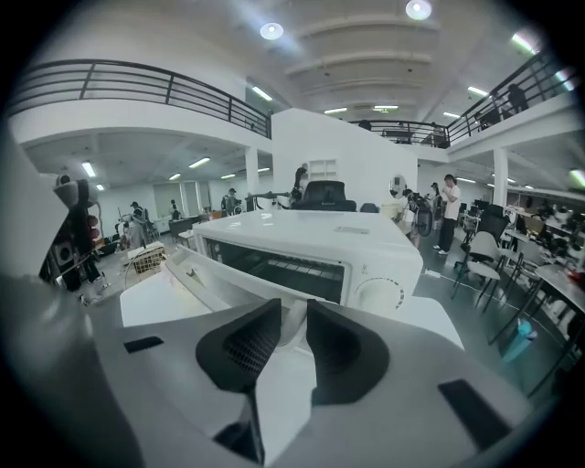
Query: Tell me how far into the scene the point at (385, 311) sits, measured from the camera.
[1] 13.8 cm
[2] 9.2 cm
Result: 1
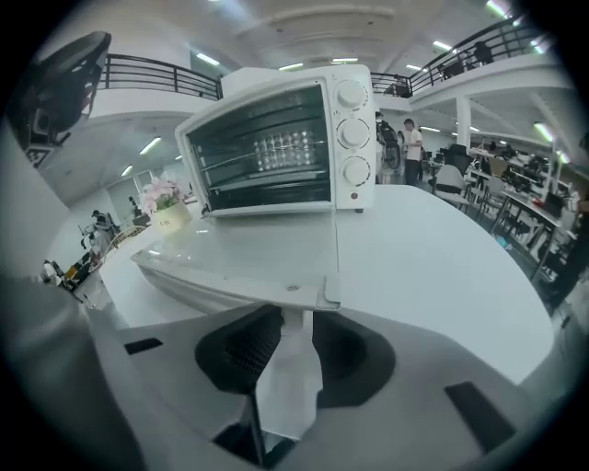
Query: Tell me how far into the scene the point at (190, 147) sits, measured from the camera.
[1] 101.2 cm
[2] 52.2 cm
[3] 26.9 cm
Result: 3
